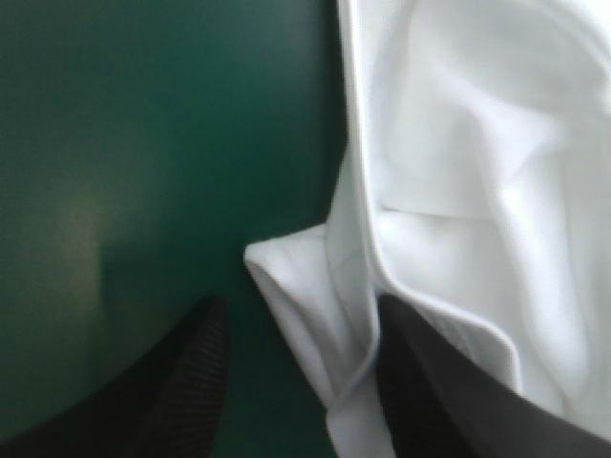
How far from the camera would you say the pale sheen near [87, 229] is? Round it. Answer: Maybe 12 cm.
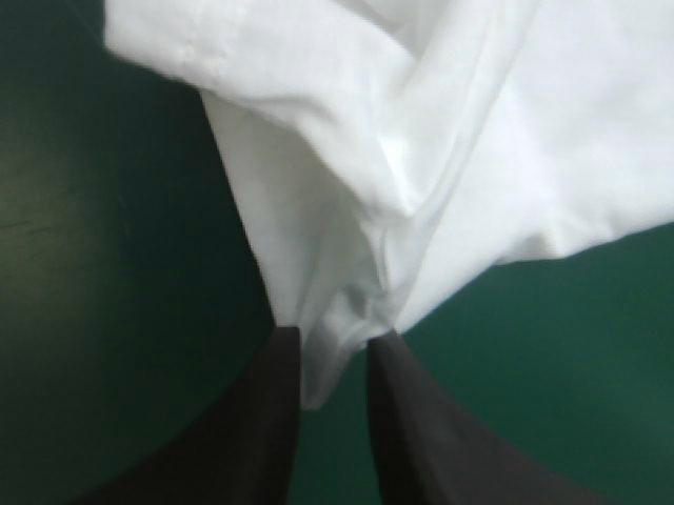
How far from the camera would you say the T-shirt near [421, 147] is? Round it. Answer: Maybe 10 cm.
